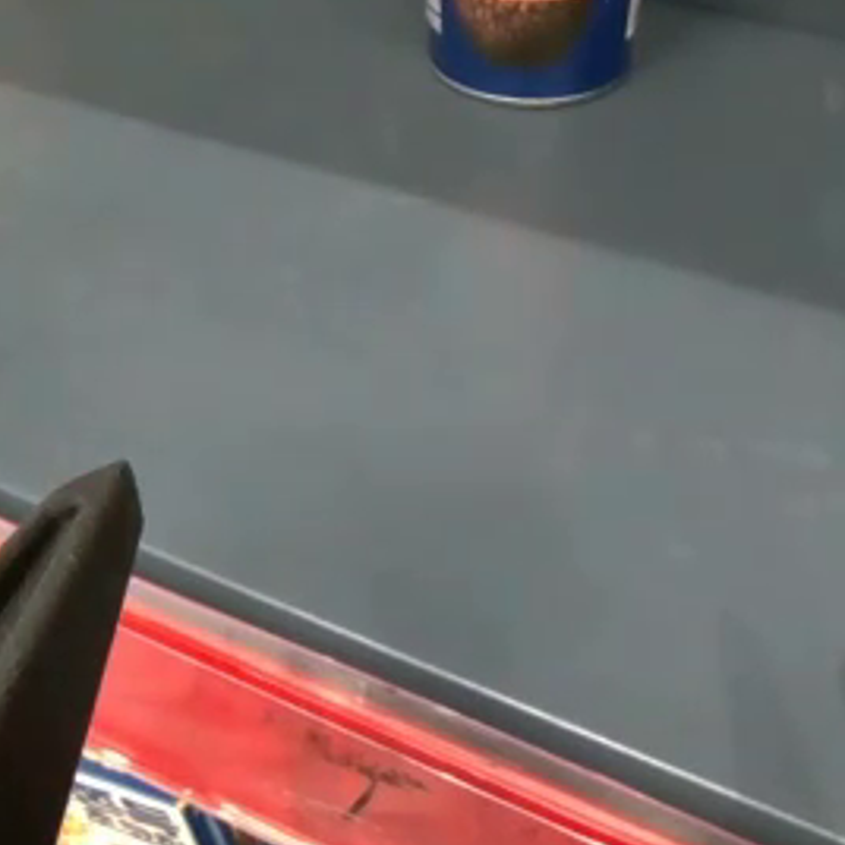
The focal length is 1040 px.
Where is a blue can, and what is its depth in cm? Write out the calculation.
Position in the image: (531, 23)
Opposite edges: (430, 34), (632, 34)
Size in the image = 632 − 430 = 202 px
Physical size ≈ 5.6 cm
Distance from the camera = focal length × physical size / size in the image = 1040 × 5.6 / 202 = 28.8 cm
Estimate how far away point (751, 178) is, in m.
0.268
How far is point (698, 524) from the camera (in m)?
0.199
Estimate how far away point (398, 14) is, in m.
0.323
